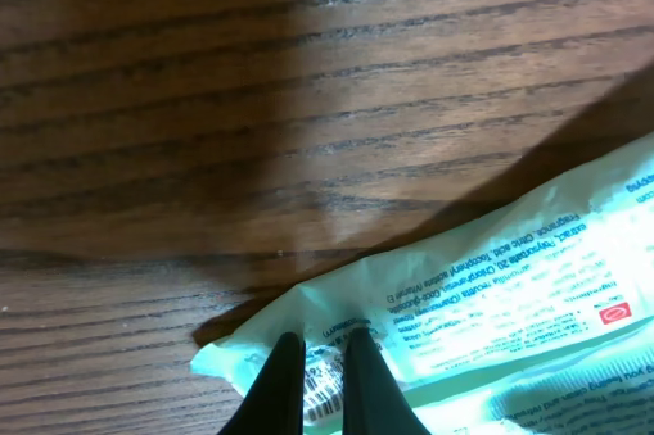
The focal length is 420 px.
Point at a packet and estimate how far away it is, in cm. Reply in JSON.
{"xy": [596, 255], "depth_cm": 8.0}
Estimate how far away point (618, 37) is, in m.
0.085
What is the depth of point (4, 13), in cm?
6.4
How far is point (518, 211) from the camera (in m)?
0.083
